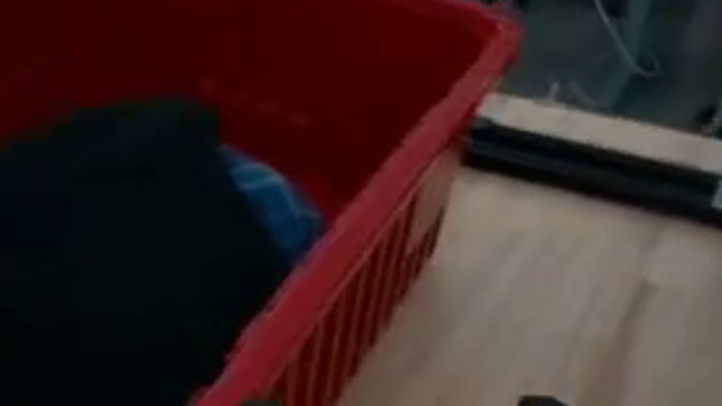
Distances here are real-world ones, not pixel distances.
* **the point at (158, 284) / the point at (427, 79) distance:** 305mm.
* **farther from camera (the point at (223, 106) vs the point at (147, 297)):** The point at (223, 106).
* **the point at (673, 195) depth:** 821mm.
* **farther from viewpoint the point at (563, 77) vs the point at (158, 284):** The point at (563, 77).
* **estimated depth of the point at (427, 79):** 684mm.
* **depth reading for the point at (422, 310):** 693mm.
